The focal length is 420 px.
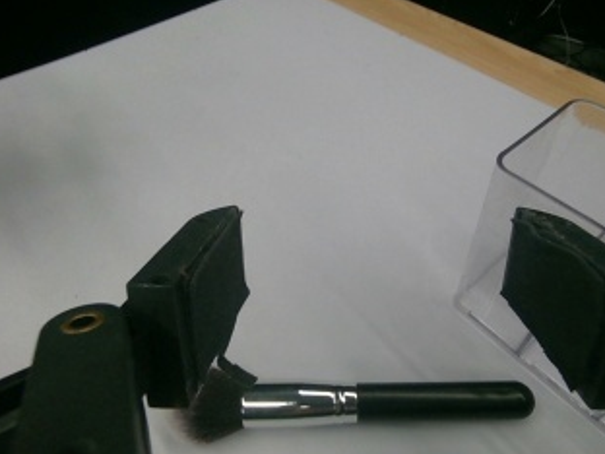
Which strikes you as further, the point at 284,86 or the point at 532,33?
the point at 532,33

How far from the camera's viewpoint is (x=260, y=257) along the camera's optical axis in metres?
0.26

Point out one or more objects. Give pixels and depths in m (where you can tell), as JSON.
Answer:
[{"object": "makeup brush", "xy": [359, 402], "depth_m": 0.183}, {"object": "clear organizer", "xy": [602, 189]}]

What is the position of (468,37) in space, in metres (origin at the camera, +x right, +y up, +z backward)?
(0.179, 0.204, -0.438)

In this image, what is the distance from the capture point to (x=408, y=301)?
0.23m

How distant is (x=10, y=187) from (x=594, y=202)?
1.197 ft

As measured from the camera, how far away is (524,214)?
0.302 feet

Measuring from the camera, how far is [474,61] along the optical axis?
0.41m

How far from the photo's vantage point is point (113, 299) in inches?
9.79

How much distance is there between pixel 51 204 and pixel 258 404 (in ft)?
0.69

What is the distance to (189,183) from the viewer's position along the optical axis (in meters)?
0.30

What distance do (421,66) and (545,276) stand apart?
337 millimetres

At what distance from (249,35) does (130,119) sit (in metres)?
0.15

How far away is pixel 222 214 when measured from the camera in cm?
9.6

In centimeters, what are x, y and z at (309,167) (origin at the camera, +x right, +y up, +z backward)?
(0.6, 4.2, -30.2)

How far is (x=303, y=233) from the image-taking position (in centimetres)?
26.6

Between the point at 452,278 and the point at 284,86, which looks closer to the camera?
the point at 452,278

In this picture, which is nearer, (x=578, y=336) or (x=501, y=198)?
(x=578, y=336)
